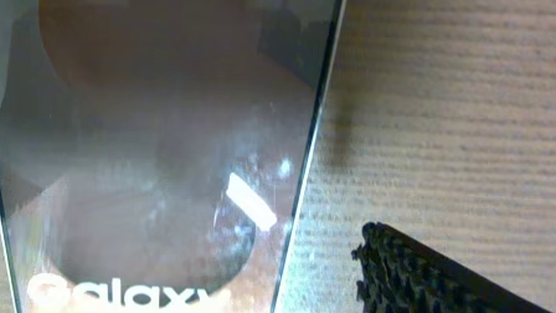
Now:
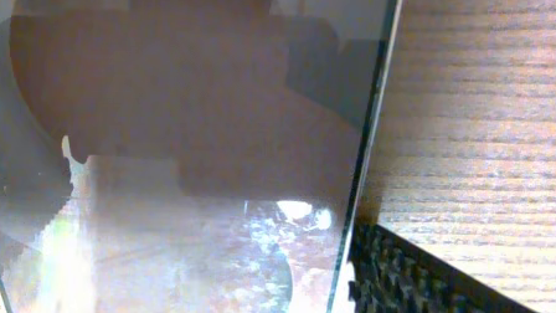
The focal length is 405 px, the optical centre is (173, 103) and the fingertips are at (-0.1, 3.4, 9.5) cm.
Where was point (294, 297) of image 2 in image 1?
[256, 241]
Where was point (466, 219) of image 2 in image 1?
[400, 183]
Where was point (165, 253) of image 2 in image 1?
[150, 195]
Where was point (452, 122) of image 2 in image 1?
[389, 97]
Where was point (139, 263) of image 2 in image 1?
[125, 204]
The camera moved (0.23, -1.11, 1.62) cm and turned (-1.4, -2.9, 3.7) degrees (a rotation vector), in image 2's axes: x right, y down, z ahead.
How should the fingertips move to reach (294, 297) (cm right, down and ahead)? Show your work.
Match in image 1: (256, 241)
Lens distortion: small
With the camera's turn undone = (256, 241) rotated by (1.4, 2.9, -3.7) degrees = (285, 225)
Disparity in y = 225 − 297 = -72 px
Pixels from centre = 225 − 103 = 122 px
Depth = (focal length × move down − pixels from centre × move ahead) ÷ disparity = (405 × (-1.11) − 122 × 1.62) ÷ (-72) = (-449.55 − 197.64) ÷ (-72) = -647.19 ÷ (-72) = 9.0 cm
Right of the camera = (x − centre x) × depth ÷ focal length = (294 − 173) × 9.0 ÷ 405 = 2.7 cm
Down from the camera = (y − centre y) × depth ÷ focal length = (297 − 103) × 9.0 ÷ 405 = 4.3 cm
Offset = (right, down, depth) − fingertips = (2.7, 4.3, 9.0) − (-0.1, 3.4, 9.5) = (2.8, 0.9, -0.5) cm
Between the fingers? maybe
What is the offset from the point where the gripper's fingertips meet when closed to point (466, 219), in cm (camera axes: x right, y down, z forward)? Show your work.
Match in image 1: (400, 183)
Lens distortion: small
With the camera's turn undone = (400, 183) rotated by (1.4, 2.9, -3.7) degrees = (431, 159)
Disparity in y = 159 − 219 = -60 px
Pixels from centre = 159 − 103 = 56 px
Depth = (focal length × move down − pixels from centre × move ahead) ÷ disparity = (405 × (-1.11) − 56 × 1.62) ÷ (-60) = (-449.55 − 90.72) ÷ (-60) = -540.27 ÷ (-60) = 9.0 cm
Right of the camera = (x − centre x) × depth ÷ focal length = (466 − 173) × 9.0 ÷ 405 = 6.5 cm
Down from the camera = (y − centre y) × depth ÷ focal length = (219 − 103) × 9.0 ÷ 405 = 2.6 cm
Offset = (right, down, depth) − fingertips = (6.5, 2.6, 9.0) − (-0.1, 3.4, 9.5) = (6.6, -0.8, -0.5) cm
Between the fingers? no
